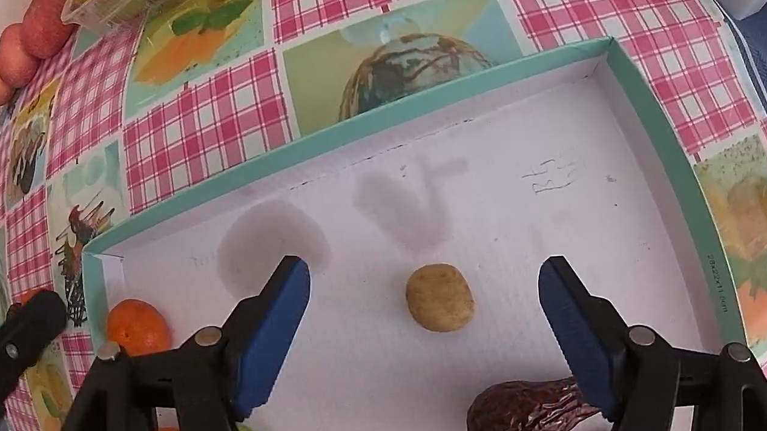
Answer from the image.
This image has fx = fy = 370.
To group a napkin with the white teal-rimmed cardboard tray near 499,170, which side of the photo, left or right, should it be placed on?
right
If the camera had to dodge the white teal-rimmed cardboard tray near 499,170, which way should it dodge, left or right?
left
